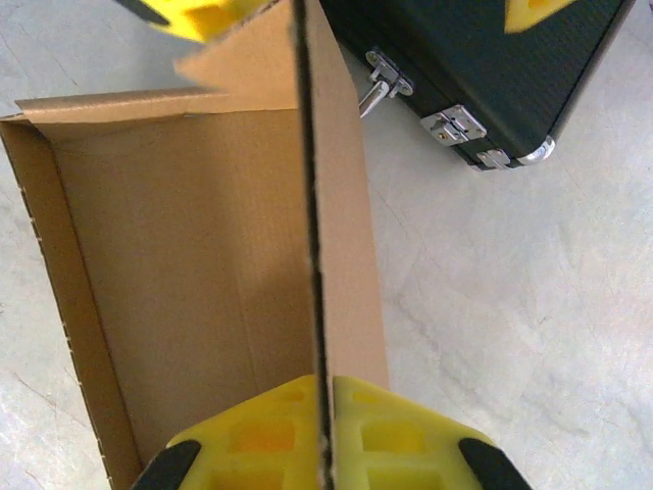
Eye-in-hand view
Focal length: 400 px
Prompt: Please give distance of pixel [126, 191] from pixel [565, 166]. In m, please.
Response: about 0.328 m

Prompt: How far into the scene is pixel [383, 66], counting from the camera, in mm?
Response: about 227 mm

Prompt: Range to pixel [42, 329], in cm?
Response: about 20.5 cm

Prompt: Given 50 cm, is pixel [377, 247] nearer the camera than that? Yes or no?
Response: yes

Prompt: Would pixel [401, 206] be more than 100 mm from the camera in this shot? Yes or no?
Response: yes

